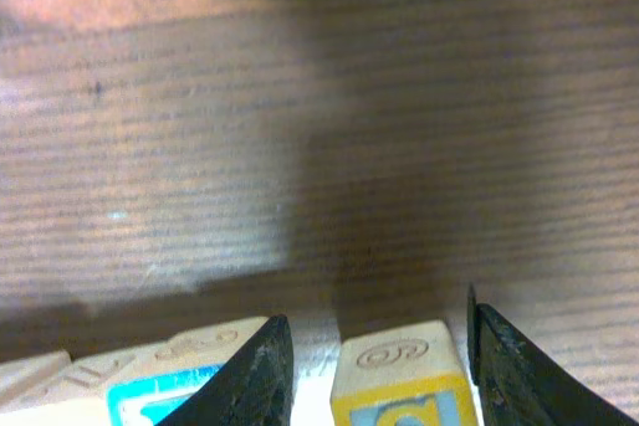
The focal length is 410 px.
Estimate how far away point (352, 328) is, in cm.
11.4
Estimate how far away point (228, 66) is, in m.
0.111
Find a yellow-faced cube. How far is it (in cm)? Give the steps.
Pixel: (399, 383)
Edges: (336, 373), (464, 373)
Size in the image = 464 - 336 = 128 px
True size ≈ 2.7 cm
Distance from the camera = focal length * true size / size in the image = 410 * 2.7 / 128 = 8.6 cm
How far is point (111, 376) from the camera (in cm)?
9.9
